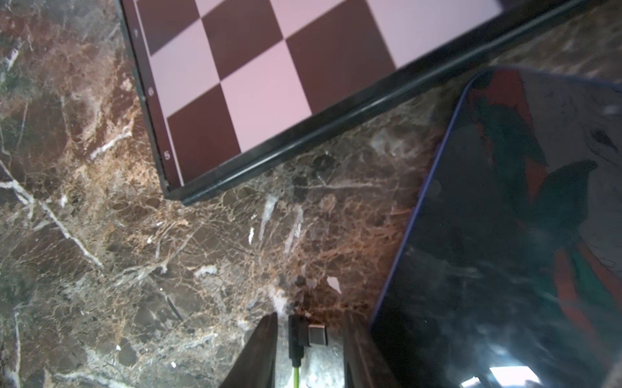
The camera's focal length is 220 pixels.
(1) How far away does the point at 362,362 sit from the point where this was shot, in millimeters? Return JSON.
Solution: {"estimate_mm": 65}
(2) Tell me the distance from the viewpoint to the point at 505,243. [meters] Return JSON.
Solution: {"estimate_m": 0.081}
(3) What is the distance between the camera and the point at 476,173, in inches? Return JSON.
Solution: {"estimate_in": 3.4}
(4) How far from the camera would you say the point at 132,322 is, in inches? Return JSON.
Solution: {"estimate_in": 5.5}
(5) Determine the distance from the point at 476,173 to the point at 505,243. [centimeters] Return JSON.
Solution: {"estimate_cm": 2.6}
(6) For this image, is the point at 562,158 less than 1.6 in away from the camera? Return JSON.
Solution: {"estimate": false}
